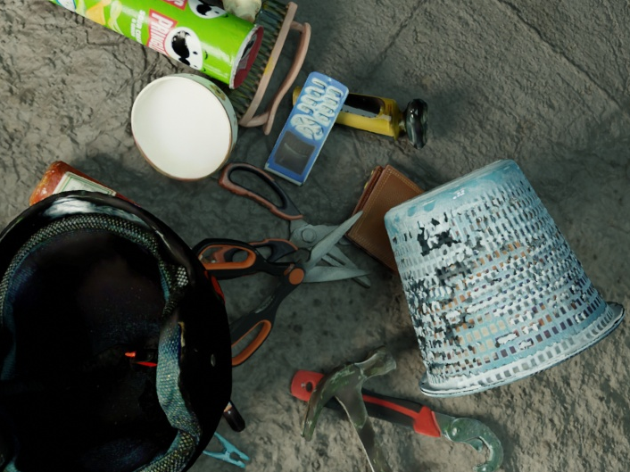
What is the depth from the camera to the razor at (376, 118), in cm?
94.4
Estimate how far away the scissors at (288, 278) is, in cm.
87.1
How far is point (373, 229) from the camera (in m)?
0.93
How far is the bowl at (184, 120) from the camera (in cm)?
87.0
